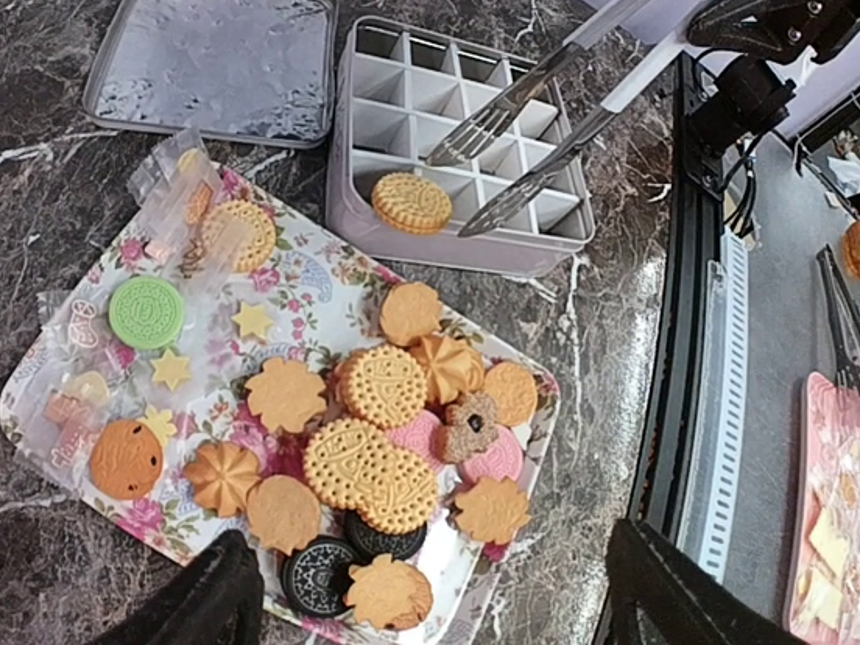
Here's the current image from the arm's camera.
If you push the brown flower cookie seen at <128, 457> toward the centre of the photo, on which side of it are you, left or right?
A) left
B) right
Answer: A) left
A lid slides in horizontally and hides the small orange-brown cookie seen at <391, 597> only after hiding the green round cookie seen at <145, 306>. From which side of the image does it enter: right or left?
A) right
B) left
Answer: B) left
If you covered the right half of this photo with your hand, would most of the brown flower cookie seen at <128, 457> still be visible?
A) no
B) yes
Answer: B) yes
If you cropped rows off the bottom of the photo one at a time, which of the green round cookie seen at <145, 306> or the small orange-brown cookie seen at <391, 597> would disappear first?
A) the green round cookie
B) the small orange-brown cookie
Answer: B) the small orange-brown cookie
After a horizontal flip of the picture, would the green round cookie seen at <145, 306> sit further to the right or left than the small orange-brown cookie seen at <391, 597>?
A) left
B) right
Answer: B) right
